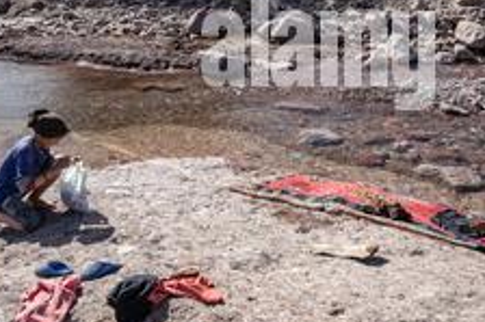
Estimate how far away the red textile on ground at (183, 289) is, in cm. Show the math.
Edge pixels: (151, 293), (224, 295)
Physical span ≈ 37.0 cm
Apparent span = √((224 - 151)² + (295 - 293)²) = 73 px
Focal length ≈ 750 px
Depth = focal length × physical span / apparent span = 750 × 37.0 / 73 = 380.1 cm
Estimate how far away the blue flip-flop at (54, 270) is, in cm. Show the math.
Edge pixels: (34, 270), (73, 267)
Physical span ≈ 21.3 cm
Apparent span = √((73 - 34)² + (270 - 267)²) = 39 px
Depth = focal length × physical span / apparent span = 750 × 21.3 / 39 = 409.6 cm
